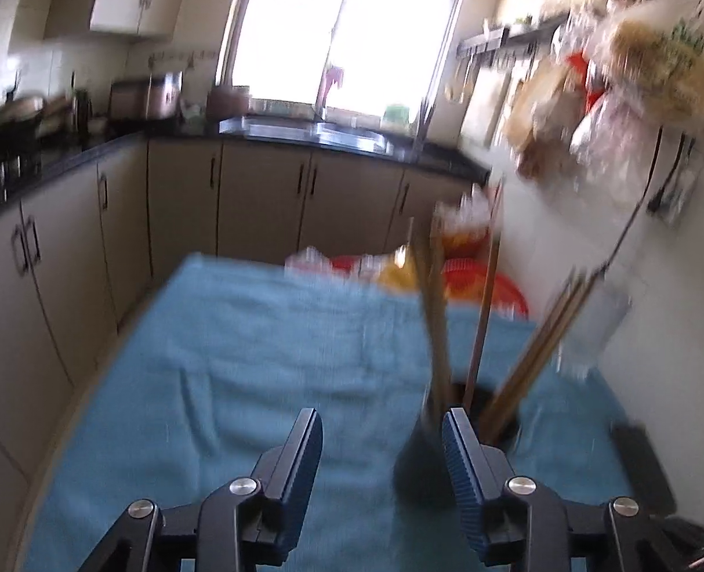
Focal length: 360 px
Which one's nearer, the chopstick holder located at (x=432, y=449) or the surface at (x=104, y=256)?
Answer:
the chopstick holder located at (x=432, y=449)
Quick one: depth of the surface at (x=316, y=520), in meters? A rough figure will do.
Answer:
0.24 meters
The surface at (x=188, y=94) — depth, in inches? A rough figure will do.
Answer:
64 inches
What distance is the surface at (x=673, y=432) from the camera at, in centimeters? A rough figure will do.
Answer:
38 centimeters
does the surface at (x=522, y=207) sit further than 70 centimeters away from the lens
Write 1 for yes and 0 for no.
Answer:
1
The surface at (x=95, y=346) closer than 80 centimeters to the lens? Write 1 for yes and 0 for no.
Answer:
0
